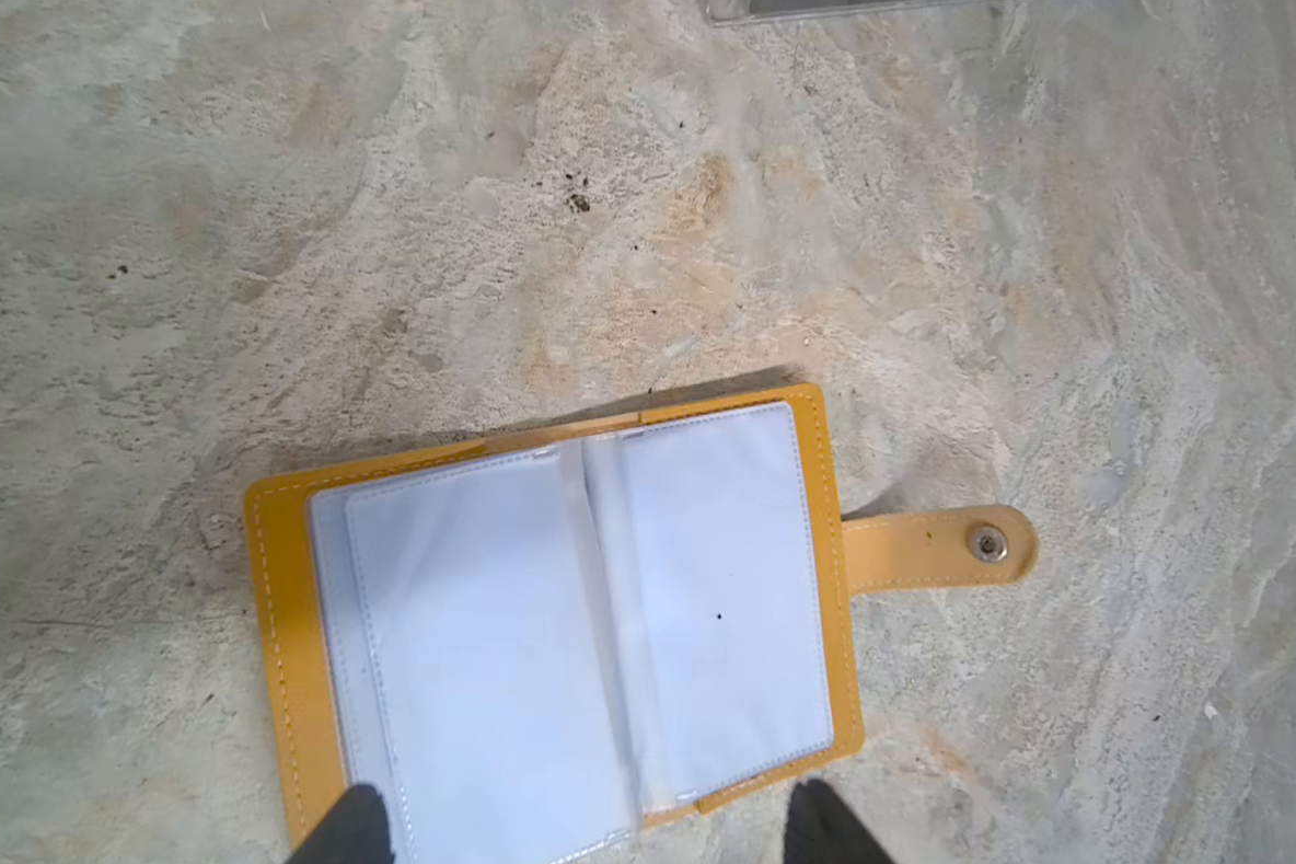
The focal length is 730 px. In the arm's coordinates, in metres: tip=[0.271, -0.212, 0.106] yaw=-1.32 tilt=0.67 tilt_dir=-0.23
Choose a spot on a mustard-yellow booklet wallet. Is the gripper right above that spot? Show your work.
Mustard-yellow booklet wallet: at (559, 642)
Spot straight below the gripper: (469, 659)
Offset right in the image: about 0.023 m
Offset up in the image: about 0.001 m
Image right, in the arm's axes = (cos(yaw), sin(yaw)) = (cos(-1.32), sin(-1.32)) = (0.248, -0.969)
Image up, in the arm's axes = (-sin(yaw), cos(yaw)) = (0.969, 0.248)
Move = offset right * image right + offset up * image up = 0.023 * (0.248, -0.969) + 0.001 * (0.969, 0.248) = (0.007, -0.022) m
Target = tip + move = (0.271, -0.212) + (0.007, -0.022) = (0.278, -0.234) m
Distance to move = sqrt(0.007^2 + (-0.022)^2) = 0.023 m
Lined up (within 0.02 m)? 0.023 >= 0.02, so no
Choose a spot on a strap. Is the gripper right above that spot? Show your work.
Strap: at (961, 545)
Spot straight below the gripper: (469, 659)
Offset right in the image: about 0.139 m
Offset up in the image: about 0.021 m
Image right, in the arm's axes = (cos(yaw), sin(yaw)) = (cos(-1.32), sin(-1.32)) = (0.248, -0.969)
Image up, in the arm's axes = (-sin(yaw), cos(yaw)) = (0.969, 0.248)
Move = offset right * image right + offset up * image up = 0.139 * (0.248, -0.969) + 0.021 * (0.969, 0.248) = (0.055, -0.129) m
Target = tip + move = (0.271, -0.212) + (0.055, -0.129) = (0.326, -0.341) m
Distance to move = sqrt(0.055^2 + (-0.129)^2) = 0.140 m
Lined up (within 0.02 m)? 0.140 >= 0.02, so no
